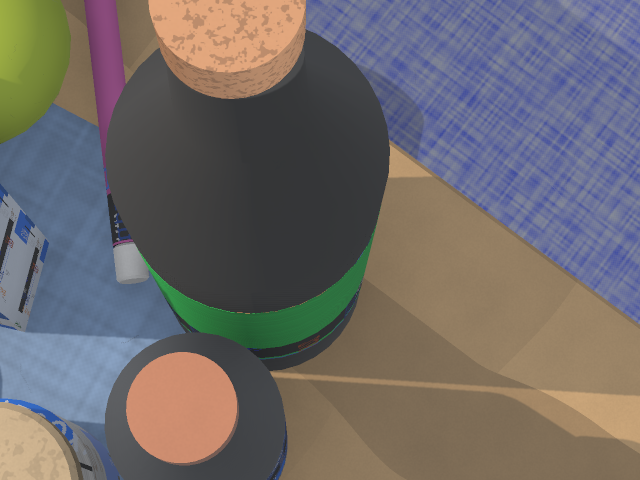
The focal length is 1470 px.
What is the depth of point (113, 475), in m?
0.534
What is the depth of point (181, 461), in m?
0.394
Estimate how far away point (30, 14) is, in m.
0.528
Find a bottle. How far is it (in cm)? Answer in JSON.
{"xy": [250, 174], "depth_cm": 34.3}
